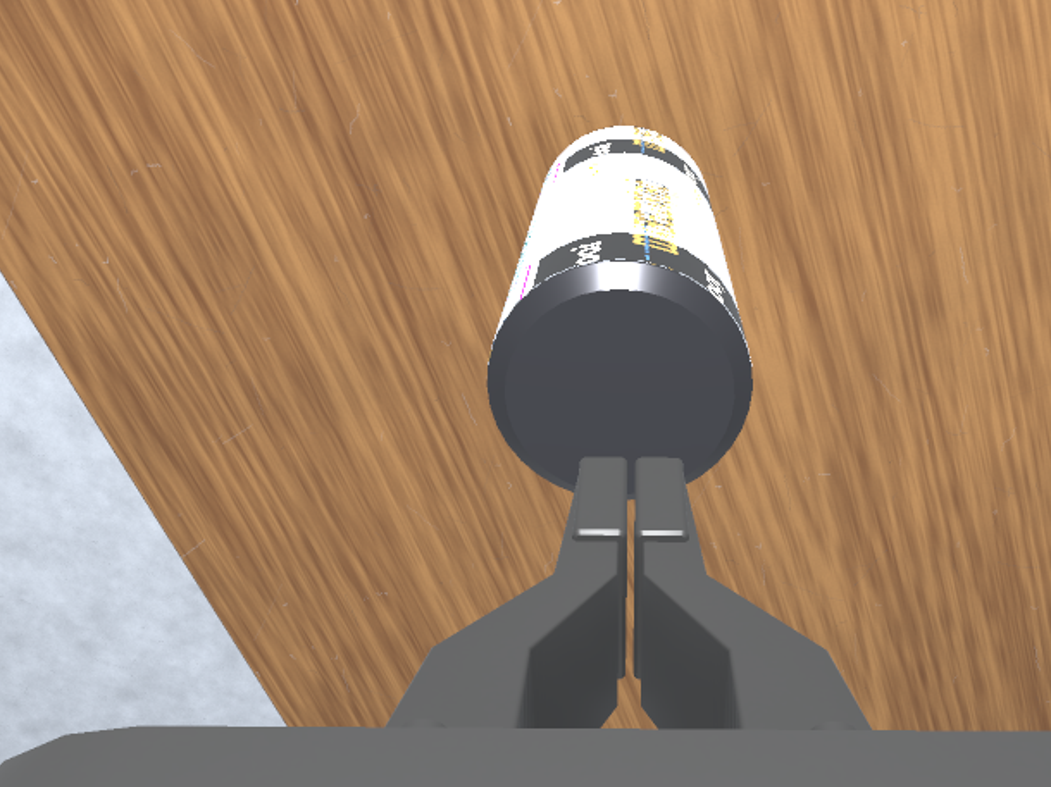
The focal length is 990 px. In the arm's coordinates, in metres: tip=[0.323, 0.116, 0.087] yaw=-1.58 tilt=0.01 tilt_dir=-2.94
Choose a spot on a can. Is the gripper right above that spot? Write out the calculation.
Can: at (621, 317)
Where the gripper would land: (631, 391)
Offset right in the picture ≈ -0.002 m
Offset up in the picture ≈ 0.016 m
Picture right, in the arm's axes = (cos(yaw), sin(yaw)) = (cos(-1.58), sin(-1.58)) = (-0.009, -1.000)
Picture up, in the arm's axes = (-sin(yaw), cos(yaw)) = (1.000, -0.009)
Move = offset right * picture right + offset up * picture up = -0.002 * (-0.009, -1.000) + 0.016 * (1.000, -0.009) = (0.016, 0.002) m
Goal = tip + move = (0.323, 0.116) + (0.016, 0.002) = (0.339, 0.118) m
Distance to move = sqrt(0.016^2 + 0.002^2) = 0.016 m
Lined up (within 0.02 m)? 0.016 < 0.02, so yes
